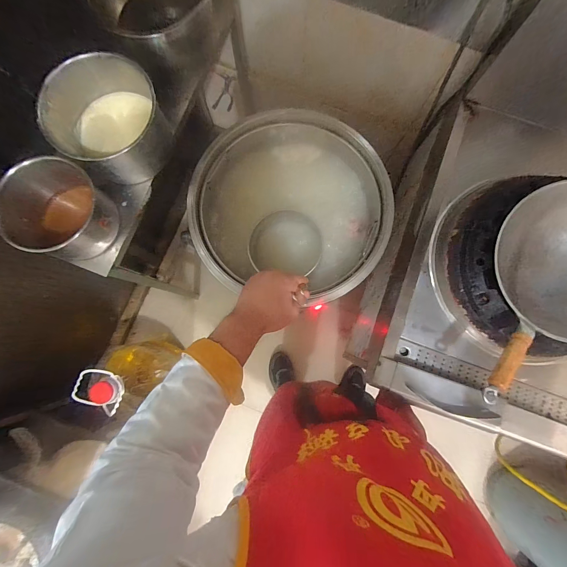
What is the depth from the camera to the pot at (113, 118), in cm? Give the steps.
Opposite edges: (37, 121), (167, 121)
True span across the line of sight ≈ 28.5 cm
Apparent span = 167 - 37 = 130 px
Focal length ≈ 300 px
Depth = focal length · true span / apparent span = 300 · 28.5 / 130 = 65.8 cm
